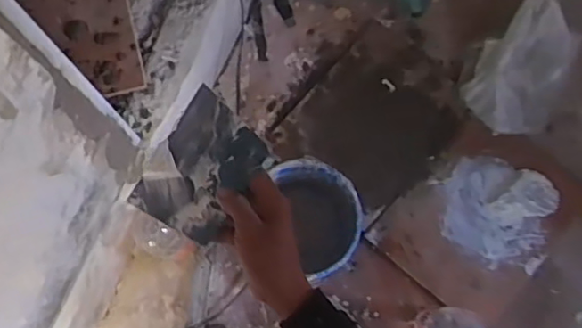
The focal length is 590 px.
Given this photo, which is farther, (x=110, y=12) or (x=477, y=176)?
(x=477, y=176)

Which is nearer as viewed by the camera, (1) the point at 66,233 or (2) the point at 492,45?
(1) the point at 66,233

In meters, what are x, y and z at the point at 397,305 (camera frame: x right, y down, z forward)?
(0.284, 0.379, 1.589)

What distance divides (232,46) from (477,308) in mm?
971

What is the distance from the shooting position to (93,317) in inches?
55.64

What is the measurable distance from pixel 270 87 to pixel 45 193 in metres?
0.810

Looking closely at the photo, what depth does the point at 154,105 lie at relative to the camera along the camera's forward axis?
4.383ft

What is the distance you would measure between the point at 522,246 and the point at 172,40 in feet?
3.595

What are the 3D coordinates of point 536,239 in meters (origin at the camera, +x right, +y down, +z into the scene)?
(0.692, 0.213, 1.677)

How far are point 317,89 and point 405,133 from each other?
0.283 metres

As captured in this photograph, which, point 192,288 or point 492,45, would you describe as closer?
point 192,288

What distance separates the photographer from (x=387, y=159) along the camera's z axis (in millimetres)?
1747

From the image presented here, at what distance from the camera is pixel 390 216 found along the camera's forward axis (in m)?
1.606

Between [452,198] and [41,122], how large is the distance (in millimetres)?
1160

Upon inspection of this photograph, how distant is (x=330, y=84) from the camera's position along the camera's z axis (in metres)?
1.673

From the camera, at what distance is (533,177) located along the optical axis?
173.5 cm

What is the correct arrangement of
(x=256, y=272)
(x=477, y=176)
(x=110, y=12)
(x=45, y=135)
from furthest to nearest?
(x=477, y=176) → (x=110, y=12) → (x=45, y=135) → (x=256, y=272)

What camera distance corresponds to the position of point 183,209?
608 millimetres

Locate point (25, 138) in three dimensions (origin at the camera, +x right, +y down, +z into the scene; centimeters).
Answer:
(-36.2, -3.5, 80.8)

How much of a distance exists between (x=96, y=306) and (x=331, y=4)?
1.036 m

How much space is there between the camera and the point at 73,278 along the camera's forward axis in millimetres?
1193

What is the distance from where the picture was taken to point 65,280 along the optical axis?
1.157 m

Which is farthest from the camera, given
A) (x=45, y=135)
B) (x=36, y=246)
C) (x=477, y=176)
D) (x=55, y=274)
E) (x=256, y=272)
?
(x=477, y=176)
